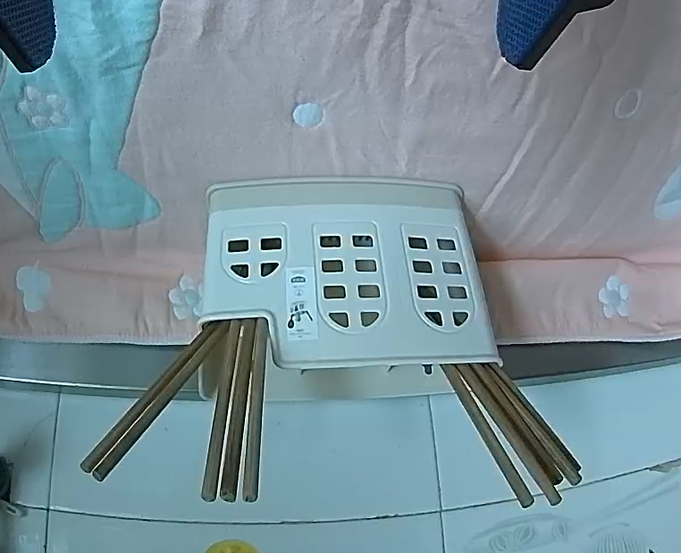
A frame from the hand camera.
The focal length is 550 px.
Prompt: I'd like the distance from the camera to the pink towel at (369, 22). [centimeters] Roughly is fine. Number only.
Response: 28

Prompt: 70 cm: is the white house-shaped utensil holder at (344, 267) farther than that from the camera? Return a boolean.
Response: false

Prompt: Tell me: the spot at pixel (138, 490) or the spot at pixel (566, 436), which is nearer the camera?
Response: spot at pixel (138, 490)

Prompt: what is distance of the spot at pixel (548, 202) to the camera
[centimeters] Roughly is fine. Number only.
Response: 44

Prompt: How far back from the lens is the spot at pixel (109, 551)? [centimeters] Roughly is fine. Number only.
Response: 38

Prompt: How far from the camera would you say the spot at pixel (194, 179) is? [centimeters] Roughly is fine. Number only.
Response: 38

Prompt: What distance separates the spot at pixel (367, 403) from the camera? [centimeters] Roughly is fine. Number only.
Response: 48

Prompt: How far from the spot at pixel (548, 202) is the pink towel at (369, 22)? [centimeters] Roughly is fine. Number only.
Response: 24

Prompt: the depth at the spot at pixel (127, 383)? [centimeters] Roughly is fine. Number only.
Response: 43

